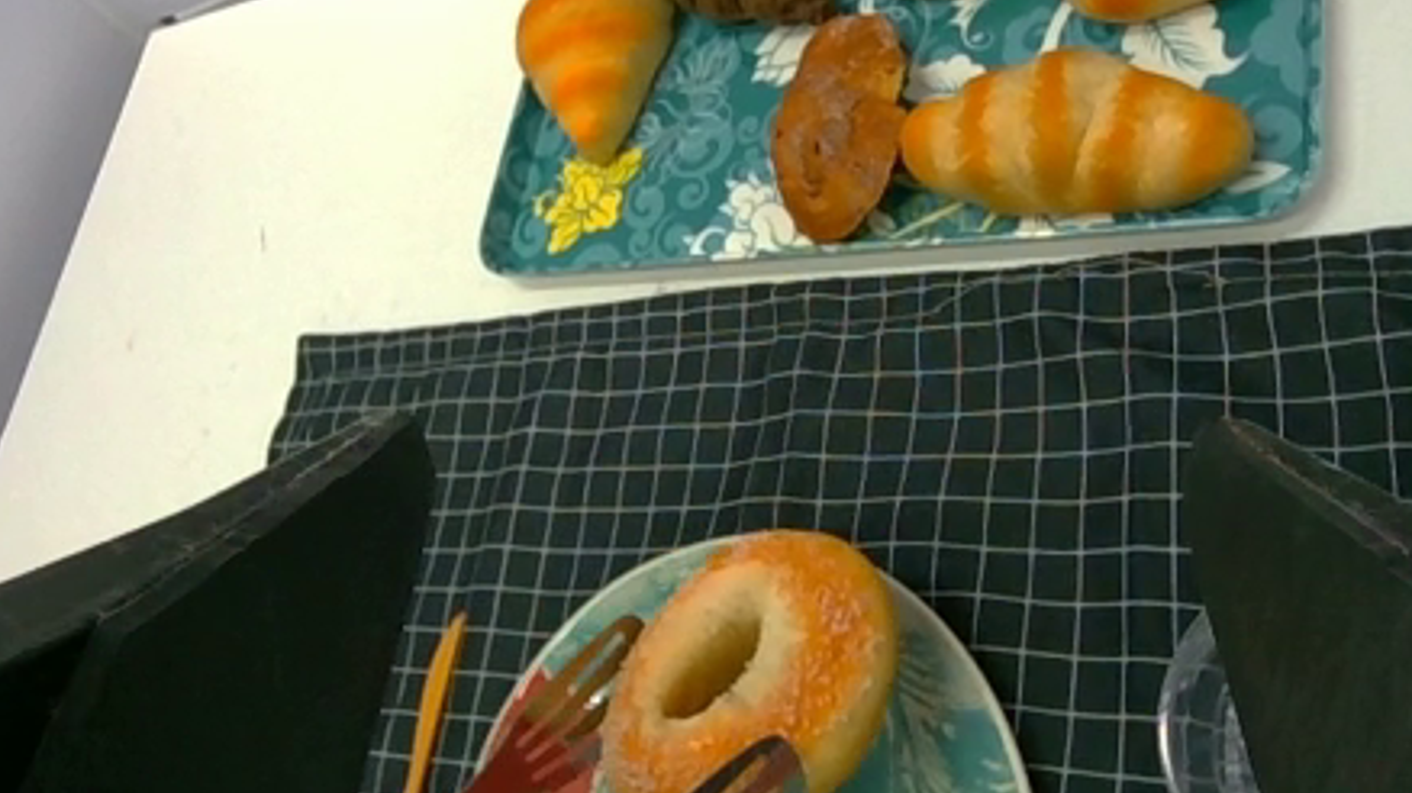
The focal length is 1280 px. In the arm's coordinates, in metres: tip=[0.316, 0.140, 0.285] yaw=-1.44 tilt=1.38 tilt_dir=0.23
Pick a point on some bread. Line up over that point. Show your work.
Bread: at (1071, 133)
Where the gripper would land: (1201, 710)
Offset right in the image ~ -0.026 m
Offset up in the image ~ 0.203 m
Image right, in the arm's axes = (cos(yaw), sin(yaw)) = (cos(-1.44), sin(-1.44)) = (0.130, -0.991)
Image up, in the arm's axes = (-sin(yaw), cos(yaw)) = (0.991, 0.130)
Move = offset right * image right + offset up * image up = -0.026 * (0.130, -0.991) + 0.203 * (0.991, 0.130) = (0.198, 0.052) m
Goal = tip + move = (0.316, 0.140) + (0.198, 0.052) = (0.514, 0.192) m
Distance to move = sqrt(0.198**2 + 0.052**2) = 0.205 m
Lined up before moving (within 0.02 m)? 0.205 >= 0.02, so no
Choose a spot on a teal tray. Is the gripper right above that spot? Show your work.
Teal tray: at (691, 191)
Where the gripper would land: (1201, 710)
Offset right in the image ~ -0.206 m
Offset up in the image ~ 0.249 m
Image right, in the arm's axes = (cos(yaw), sin(yaw)) = (cos(-1.44), sin(-1.44)) = (0.130, -0.991)
Image up, in the arm's axes = (-sin(yaw), cos(yaw)) = (0.991, 0.130)
Move = offset right * image right + offset up * image up = -0.206 * (0.130, -0.991) + 0.249 * (0.991, 0.130) = (0.220, 0.237) m
Goal = tip + move = (0.316, 0.140) + (0.220, 0.237) = (0.536, 0.377) m
Distance to move = sqrt(0.220**2 + 0.237**2) = 0.323 m
Lined up (within 0.02 m)? 0.323 >= 0.02, so no
